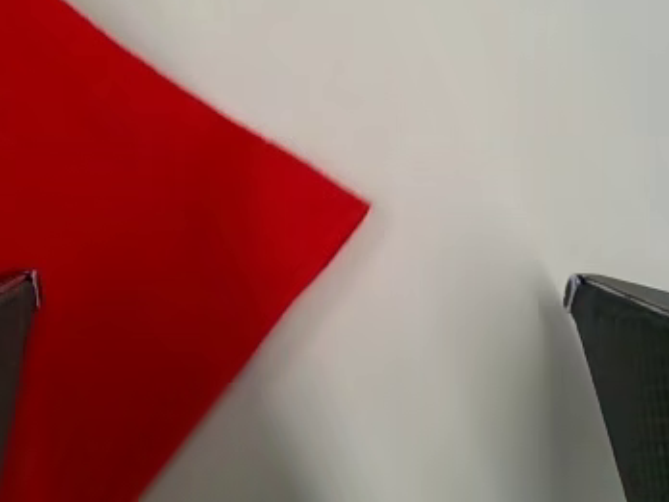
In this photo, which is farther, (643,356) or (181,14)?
(181,14)

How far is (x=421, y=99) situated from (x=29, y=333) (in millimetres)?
73

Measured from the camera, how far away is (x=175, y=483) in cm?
10.2

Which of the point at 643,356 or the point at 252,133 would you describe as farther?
the point at 252,133

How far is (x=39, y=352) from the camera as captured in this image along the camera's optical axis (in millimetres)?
101

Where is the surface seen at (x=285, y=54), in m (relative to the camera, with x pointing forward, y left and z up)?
(0.130, 0.009, 0.034)

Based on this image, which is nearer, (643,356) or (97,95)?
(643,356)

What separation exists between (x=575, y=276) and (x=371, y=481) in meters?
0.04

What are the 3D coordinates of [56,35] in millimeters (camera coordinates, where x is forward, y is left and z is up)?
(127, 49, 38)

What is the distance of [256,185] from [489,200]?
37mm

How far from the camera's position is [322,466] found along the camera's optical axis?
0.10 metres

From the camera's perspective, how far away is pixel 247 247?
0.11 meters

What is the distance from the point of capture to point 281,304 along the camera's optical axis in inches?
4.41

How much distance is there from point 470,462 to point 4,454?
0.06 metres

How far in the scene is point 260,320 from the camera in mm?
111

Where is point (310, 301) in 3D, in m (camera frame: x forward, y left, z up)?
(0.112, 0.004, -0.007)

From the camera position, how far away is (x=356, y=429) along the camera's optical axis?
0.11 metres

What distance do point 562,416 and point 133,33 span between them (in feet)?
0.30

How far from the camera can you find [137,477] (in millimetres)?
101

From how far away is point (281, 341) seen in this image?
110mm
